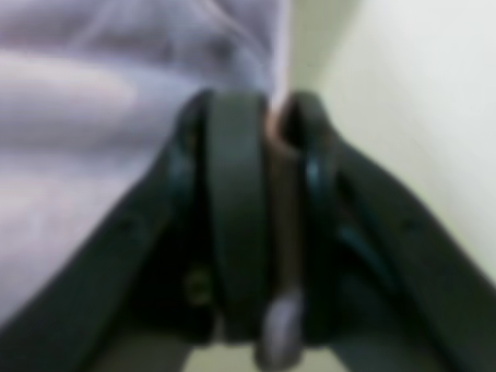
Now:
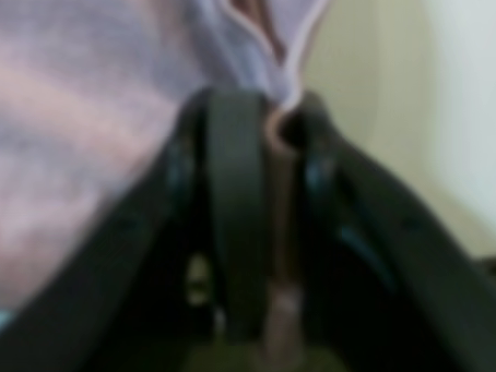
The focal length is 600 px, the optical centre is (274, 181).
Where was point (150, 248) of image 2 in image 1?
on the gripper
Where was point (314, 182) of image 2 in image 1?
on the gripper
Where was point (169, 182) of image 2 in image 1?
on the gripper
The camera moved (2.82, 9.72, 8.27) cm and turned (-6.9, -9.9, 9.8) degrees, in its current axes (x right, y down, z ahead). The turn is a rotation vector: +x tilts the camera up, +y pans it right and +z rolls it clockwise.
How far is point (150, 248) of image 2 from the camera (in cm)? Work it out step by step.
Match in image 1: it moves with the camera, so can't triangulate
Depth by eye ≈ 7.9 cm
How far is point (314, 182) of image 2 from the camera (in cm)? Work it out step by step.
Match in image 1: it moves with the camera, so can't triangulate
Depth by eye ≈ 9.2 cm
